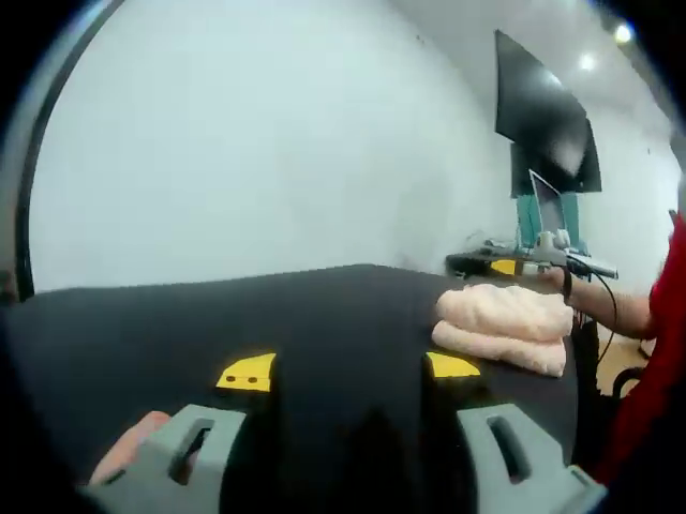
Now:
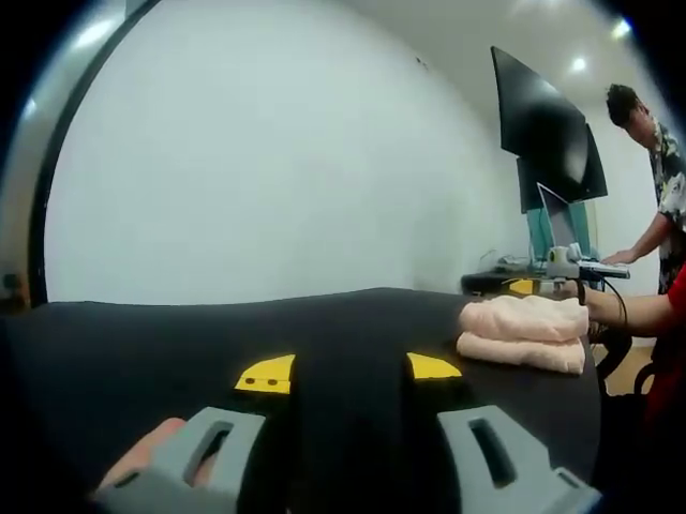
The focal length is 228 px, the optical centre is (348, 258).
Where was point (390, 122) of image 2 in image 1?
[382, 97]
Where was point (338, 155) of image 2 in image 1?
[324, 129]
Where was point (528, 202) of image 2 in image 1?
[519, 188]
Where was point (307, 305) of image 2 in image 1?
[287, 282]
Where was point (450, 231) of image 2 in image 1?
[437, 210]
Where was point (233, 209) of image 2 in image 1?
[214, 184]
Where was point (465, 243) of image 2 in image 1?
[452, 223]
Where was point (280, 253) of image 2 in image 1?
[261, 228]
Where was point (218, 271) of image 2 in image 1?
[198, 248]
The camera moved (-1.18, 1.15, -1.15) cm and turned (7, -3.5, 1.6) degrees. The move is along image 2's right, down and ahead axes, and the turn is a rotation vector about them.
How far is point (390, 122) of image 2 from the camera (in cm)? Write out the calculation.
Match in image 1: (382, 97)
Lens distortion: too large to triangulate
Depth by eye ≈ 89.5 cm
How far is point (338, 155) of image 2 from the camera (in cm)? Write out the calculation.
Match in image 1: (324, 129)
Lens distortion: too large to triangulate
Depth by eye ≈ 73.2 cm
